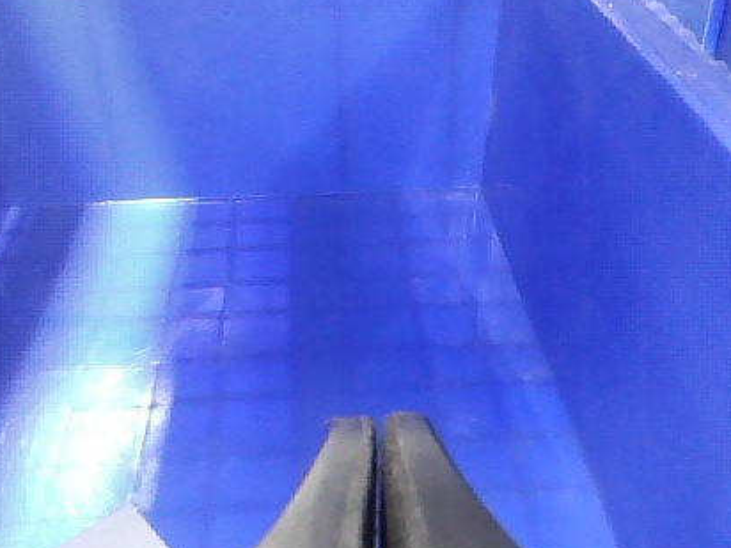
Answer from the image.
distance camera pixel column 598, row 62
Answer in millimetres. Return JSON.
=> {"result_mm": 332}
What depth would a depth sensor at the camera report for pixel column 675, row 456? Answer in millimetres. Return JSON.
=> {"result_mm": 275}
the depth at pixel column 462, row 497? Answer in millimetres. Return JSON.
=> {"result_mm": 92}
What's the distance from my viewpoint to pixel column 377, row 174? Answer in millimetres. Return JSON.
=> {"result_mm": 541}
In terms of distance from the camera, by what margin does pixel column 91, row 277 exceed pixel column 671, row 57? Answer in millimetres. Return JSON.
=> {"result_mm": 191}
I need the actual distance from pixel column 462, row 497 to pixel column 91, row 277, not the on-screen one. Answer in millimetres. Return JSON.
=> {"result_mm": 416}
